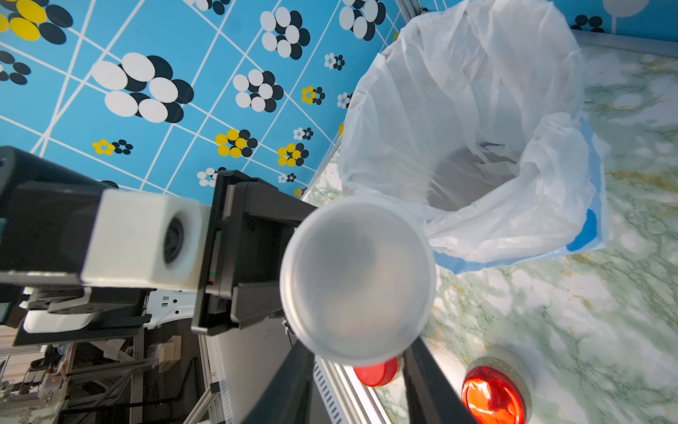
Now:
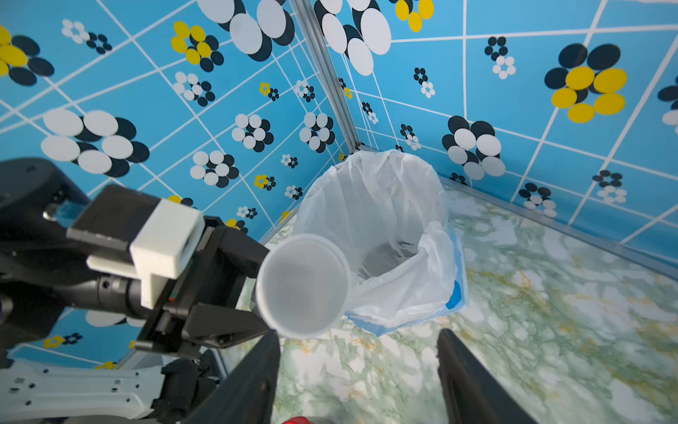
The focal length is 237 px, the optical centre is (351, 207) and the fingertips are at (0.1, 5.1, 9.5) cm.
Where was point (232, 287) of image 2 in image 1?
[280, 242]
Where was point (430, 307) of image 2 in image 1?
[535, 241]
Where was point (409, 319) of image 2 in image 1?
[501, 256]
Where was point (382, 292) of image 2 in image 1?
[460, 229]
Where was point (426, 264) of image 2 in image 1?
[534, 187]
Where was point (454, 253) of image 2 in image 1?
[590, 164]
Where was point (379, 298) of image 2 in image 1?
[457, 232]
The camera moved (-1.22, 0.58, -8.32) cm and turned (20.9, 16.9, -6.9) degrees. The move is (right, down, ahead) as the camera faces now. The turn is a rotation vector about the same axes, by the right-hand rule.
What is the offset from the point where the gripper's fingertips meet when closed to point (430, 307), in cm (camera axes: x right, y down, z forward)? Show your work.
Match in image 1: (535, 241)
Lens distortion: small, but non-square pixels can throw off triangulation
Estimated depth ≈ 29.1 cm
Right of the camera ≈ 9.7 cm
Down from the camera ≈ 11.5 cm
Offset = (right, down, depth) - fingertips = (9.7, 11.5, 29.1) - (0.1, 5.1, 9.5) = (9.6, 6.4, 19.6) cm
Would the fingertips close on that exact spot? no
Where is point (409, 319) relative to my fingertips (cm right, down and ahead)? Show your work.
Match in image 1: (501, 256)
Lens distortion: small, but non-square pixels can throw off triangulation
Estimated depth ≈ 31.1 cm
Right of the camera ≈ 7.5 cm
Down from the camera ≈ 13.8 cm
Offset = (right, down, depth) - fingertips = (7.5, 13.8, 31.1) - (0.1, 5.1, 9.5) = (7.4, 8.7, 21.6) cm
Would the fingertips close on that exact spot? no
